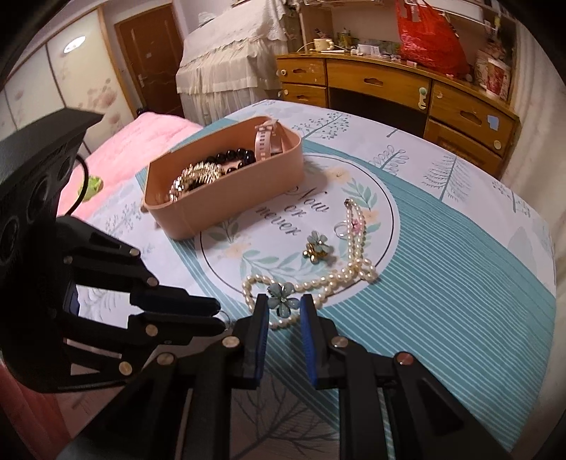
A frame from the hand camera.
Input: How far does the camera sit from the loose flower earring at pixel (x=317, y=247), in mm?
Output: roughly 164mm
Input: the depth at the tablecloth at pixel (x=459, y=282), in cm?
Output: roughly 13.4cm
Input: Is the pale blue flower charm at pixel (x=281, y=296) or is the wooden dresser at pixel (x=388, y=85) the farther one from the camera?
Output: the wooden dresser
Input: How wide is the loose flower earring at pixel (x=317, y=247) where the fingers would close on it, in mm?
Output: roughly 20mm
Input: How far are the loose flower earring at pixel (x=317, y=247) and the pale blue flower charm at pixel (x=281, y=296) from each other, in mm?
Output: roughly 49mm
